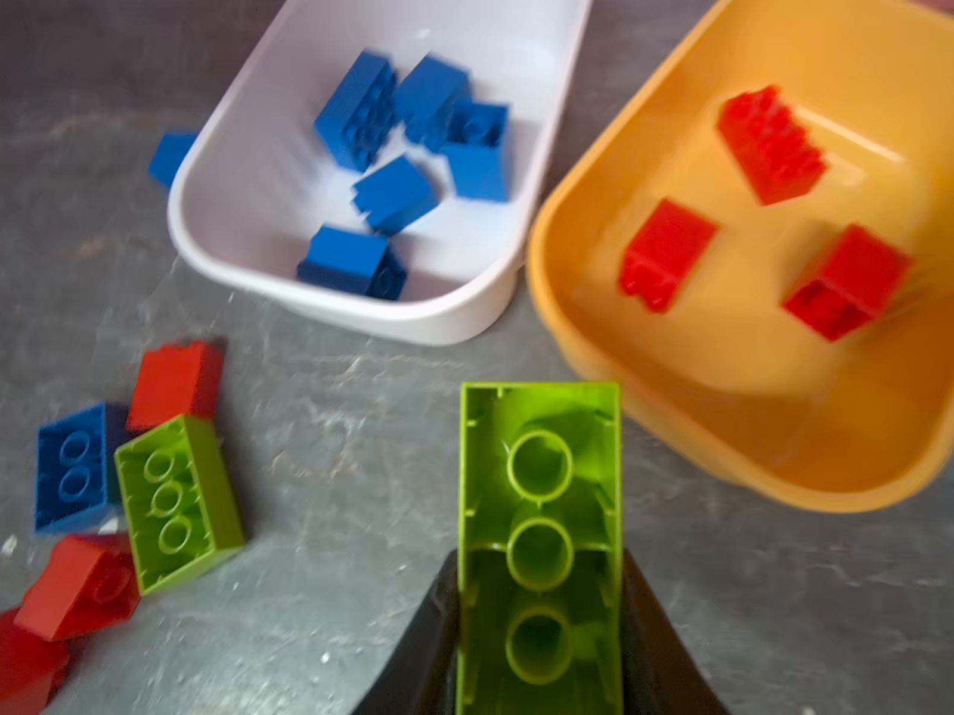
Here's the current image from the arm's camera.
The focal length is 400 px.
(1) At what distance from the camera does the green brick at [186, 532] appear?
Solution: The camera is 18.2 cm from the green brick at [186, 532].
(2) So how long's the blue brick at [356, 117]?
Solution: Looks like 6.4 cm.
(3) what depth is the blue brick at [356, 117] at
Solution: Approximately 24.0 cm.
